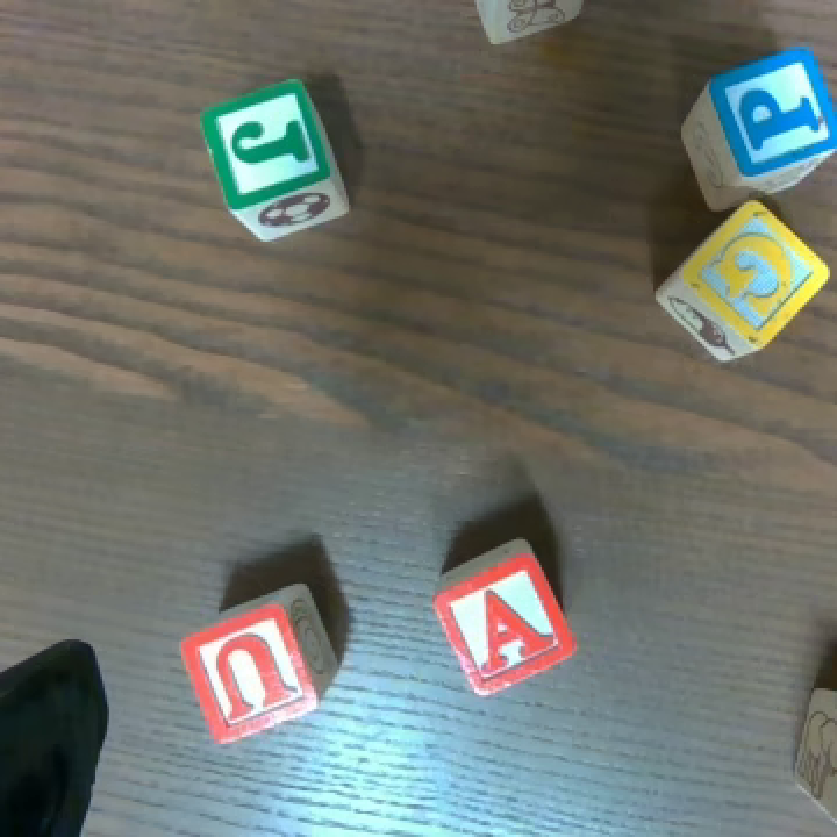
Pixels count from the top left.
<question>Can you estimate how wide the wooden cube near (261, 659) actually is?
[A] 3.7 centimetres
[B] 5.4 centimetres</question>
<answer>A</answer>
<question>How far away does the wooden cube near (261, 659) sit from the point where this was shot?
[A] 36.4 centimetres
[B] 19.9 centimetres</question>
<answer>B</answer>
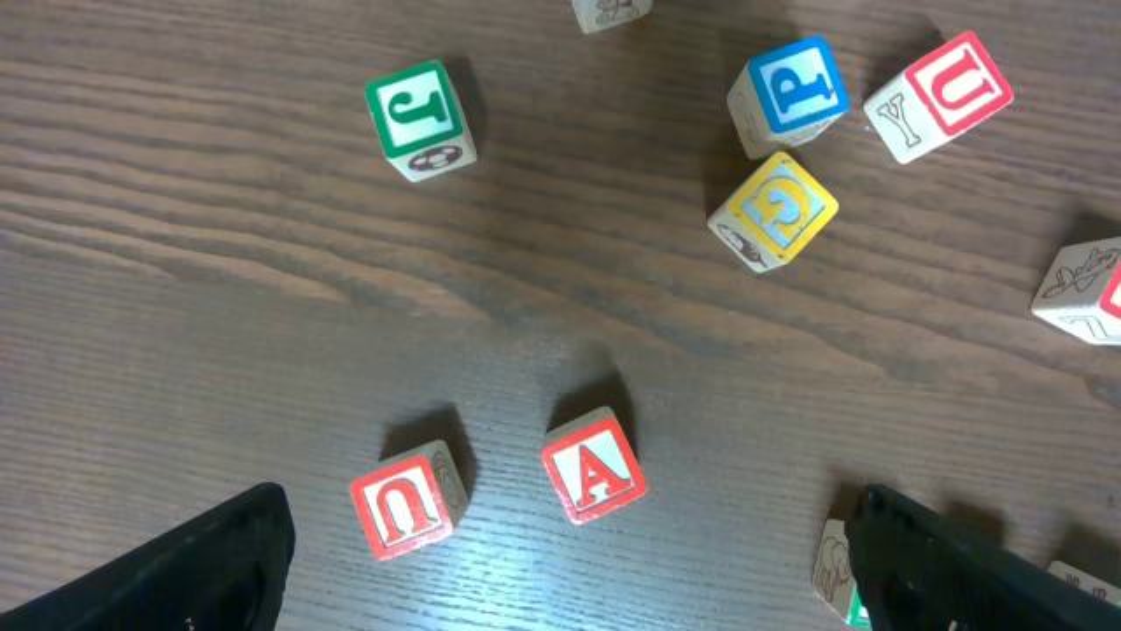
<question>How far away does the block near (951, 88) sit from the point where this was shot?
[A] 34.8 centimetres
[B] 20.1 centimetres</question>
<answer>B</answer>
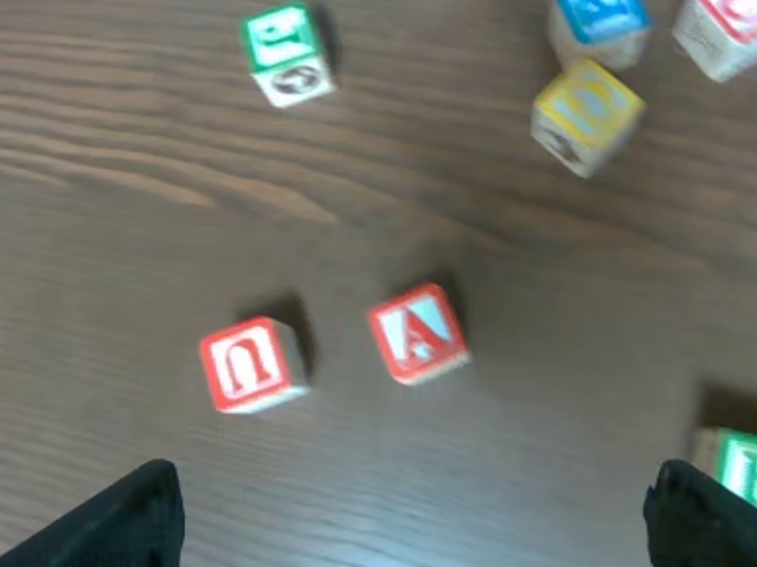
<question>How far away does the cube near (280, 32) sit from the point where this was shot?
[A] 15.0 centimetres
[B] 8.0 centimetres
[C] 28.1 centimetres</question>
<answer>C</answer>
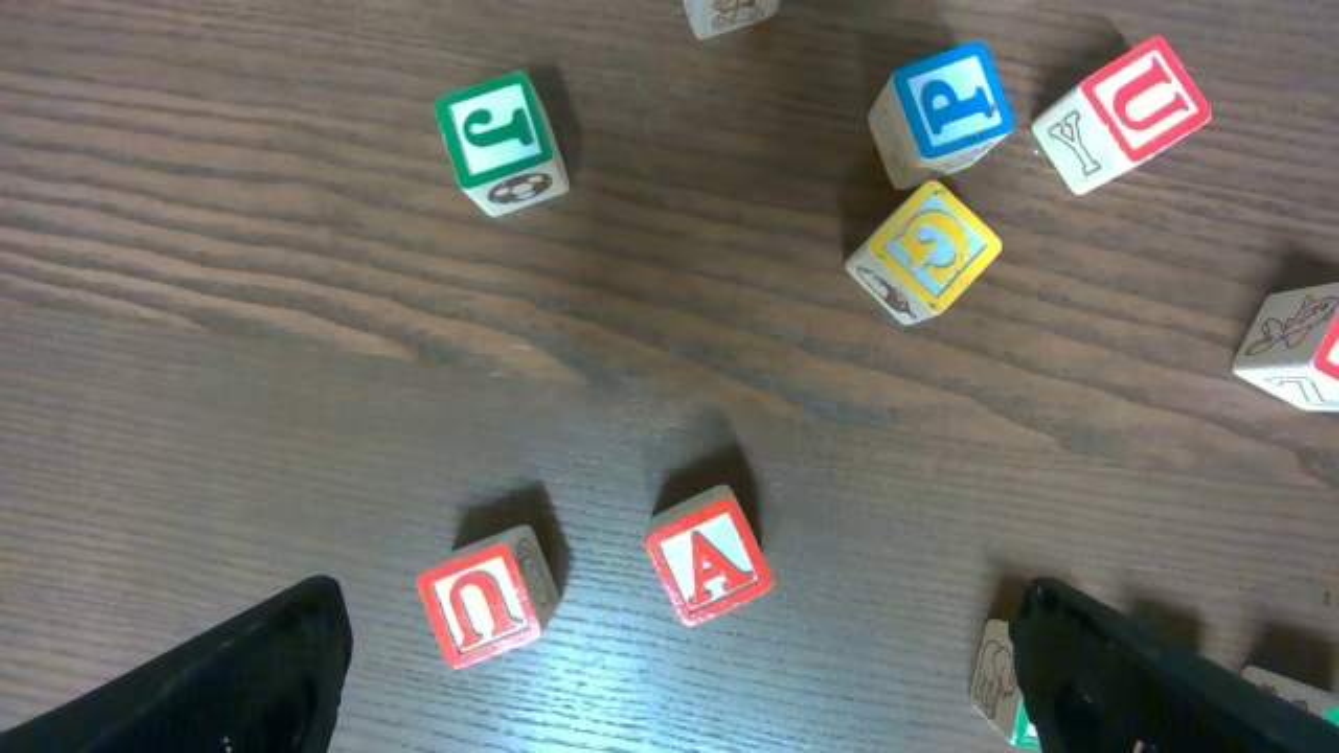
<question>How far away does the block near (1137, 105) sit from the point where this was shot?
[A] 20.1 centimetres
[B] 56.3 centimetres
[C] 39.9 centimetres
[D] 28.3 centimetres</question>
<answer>A</answer>
